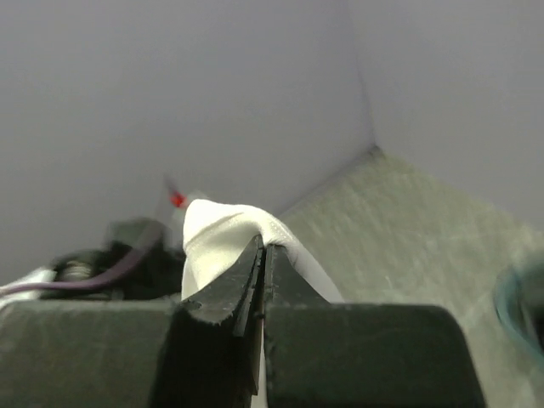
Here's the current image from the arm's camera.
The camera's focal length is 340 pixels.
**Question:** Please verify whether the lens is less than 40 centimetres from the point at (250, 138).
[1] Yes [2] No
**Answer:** 2

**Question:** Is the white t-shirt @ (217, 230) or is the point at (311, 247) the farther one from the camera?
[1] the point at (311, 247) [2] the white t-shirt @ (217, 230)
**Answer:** 1

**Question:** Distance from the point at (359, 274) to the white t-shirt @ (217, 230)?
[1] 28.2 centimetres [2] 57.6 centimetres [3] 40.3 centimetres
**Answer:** 2

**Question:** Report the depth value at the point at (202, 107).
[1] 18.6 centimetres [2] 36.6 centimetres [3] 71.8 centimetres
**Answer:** 3

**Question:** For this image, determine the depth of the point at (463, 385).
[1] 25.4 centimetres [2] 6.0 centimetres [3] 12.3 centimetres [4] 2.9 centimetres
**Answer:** 4

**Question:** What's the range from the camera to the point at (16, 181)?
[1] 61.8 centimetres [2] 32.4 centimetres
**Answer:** 1

